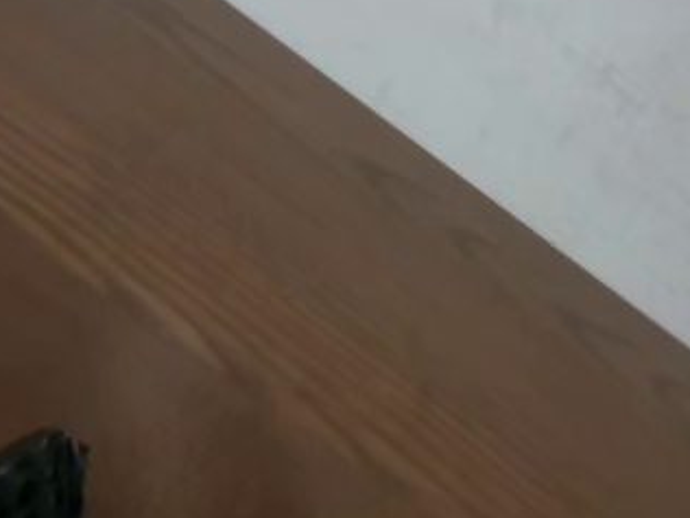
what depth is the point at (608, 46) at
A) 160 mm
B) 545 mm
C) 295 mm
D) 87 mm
B)
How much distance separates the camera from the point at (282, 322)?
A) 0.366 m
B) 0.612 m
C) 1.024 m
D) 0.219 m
A)
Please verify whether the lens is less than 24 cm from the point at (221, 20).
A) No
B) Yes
A)
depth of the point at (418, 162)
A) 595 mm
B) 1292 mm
A)
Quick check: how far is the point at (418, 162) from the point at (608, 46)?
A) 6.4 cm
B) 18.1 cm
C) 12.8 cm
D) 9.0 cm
B)
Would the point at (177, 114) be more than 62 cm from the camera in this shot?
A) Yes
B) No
B)
